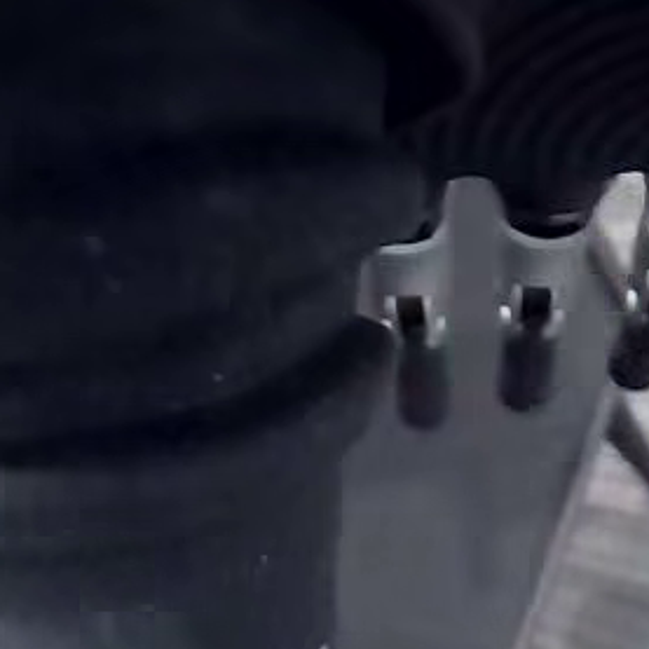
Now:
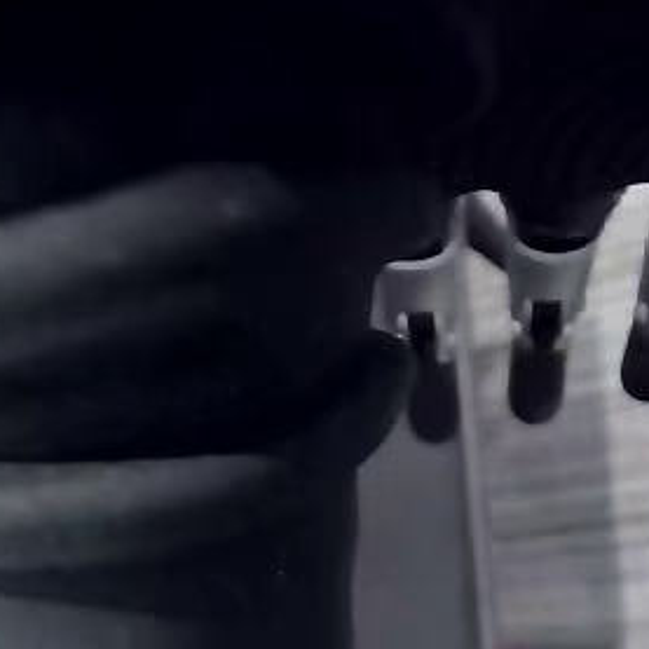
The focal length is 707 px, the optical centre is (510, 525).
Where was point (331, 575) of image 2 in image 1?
on the gripper
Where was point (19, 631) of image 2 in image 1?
on the gripper
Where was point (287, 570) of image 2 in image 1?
on the gripper
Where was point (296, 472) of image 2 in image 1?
on the gripper
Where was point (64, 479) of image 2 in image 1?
on the gripper
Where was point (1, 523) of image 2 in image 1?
on the gripper
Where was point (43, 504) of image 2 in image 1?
on the gripper
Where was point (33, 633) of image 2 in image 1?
on the gripper
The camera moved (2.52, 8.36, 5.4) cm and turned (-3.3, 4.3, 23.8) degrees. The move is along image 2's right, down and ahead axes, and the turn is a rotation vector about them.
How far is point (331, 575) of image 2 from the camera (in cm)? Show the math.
Match in image 1: it moves with the camera, so can't triangulate
Depth ≈ 6.5 cm
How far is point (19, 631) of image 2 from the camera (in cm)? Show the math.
Match in image 1: it moves with the camera, so can't triangulate
Depth ≈ 5.3 cm
